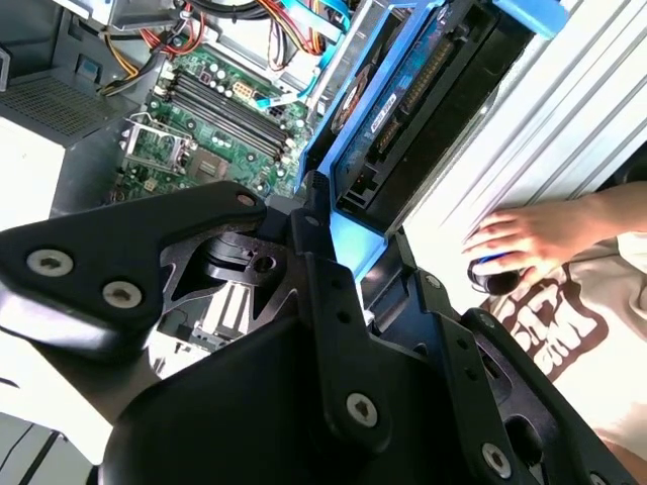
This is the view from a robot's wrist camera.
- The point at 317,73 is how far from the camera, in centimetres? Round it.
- 36 cm.
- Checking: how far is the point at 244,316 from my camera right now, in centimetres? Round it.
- Close to 50 cm.
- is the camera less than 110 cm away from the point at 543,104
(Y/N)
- Y
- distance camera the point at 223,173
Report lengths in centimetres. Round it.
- Looks like 47 cm.
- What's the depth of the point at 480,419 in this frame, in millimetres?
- The camera is 76 mm from the point at 480,419.
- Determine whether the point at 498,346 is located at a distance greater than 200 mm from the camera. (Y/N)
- N
